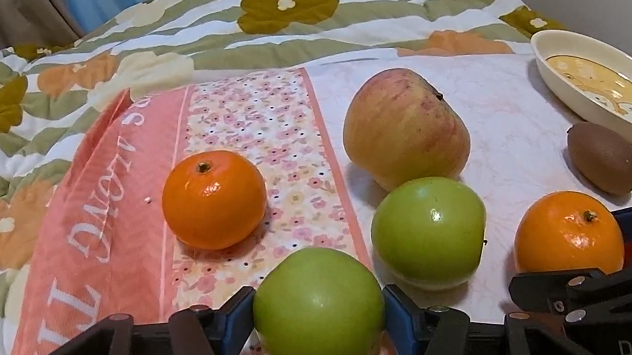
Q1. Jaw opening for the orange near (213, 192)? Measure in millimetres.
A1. roughly 57 millimetres

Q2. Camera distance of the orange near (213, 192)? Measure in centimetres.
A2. roughly 17.9 centimetres

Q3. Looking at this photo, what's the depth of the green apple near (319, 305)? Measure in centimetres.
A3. roughly 12.2 centimetres

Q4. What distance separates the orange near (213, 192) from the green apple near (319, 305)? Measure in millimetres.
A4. roughly 89 millimetres

